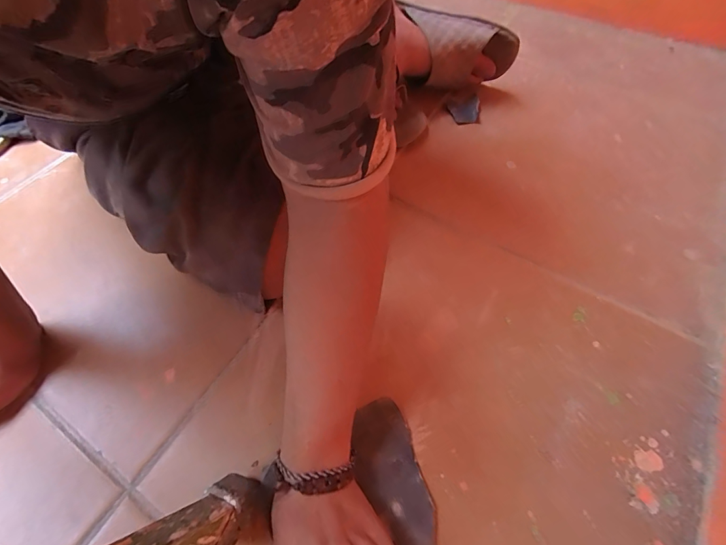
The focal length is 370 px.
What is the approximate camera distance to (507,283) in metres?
0.425

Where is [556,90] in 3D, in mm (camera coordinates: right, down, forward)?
(317, -301, 614)

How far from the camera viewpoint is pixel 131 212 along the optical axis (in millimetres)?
354

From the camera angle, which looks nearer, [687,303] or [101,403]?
[101,403]

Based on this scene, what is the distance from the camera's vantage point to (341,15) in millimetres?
161

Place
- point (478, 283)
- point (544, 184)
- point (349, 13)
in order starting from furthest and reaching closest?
point (544, 184) → point (478, 283) → point (349, 13)

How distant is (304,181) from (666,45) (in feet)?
2.708

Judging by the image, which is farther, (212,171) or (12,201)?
(12,201)

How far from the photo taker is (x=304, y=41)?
16.6 centimetres

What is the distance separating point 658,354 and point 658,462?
0.104 metres

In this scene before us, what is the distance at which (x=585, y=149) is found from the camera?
55.6 centimetres

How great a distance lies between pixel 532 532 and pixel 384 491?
0.393 feet

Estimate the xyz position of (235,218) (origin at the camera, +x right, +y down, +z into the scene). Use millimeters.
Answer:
(-113, -48, 315)

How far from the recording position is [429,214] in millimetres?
460

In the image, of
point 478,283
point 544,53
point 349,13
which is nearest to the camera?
point 349,13

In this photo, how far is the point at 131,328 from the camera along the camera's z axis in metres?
0.390

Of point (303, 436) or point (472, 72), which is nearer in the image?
point (303, 436)

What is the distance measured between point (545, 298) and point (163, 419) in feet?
1.345

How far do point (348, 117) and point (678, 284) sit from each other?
452 millimetres

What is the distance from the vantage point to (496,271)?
433 millimetres

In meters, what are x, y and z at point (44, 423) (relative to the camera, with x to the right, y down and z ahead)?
(-0.347, 0.163, 0.386)

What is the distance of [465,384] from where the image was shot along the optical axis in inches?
14.40

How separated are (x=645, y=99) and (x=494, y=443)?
60.1cm
